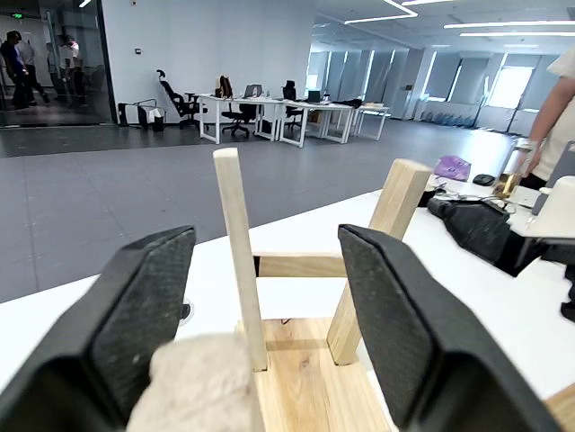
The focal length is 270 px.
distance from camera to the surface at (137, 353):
62 millimetres
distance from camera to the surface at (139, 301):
63 millimetres
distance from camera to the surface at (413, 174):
162 millimetres
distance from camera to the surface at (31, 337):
302 millimetres
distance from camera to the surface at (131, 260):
66 millimetres
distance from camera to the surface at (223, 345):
61 millimetres
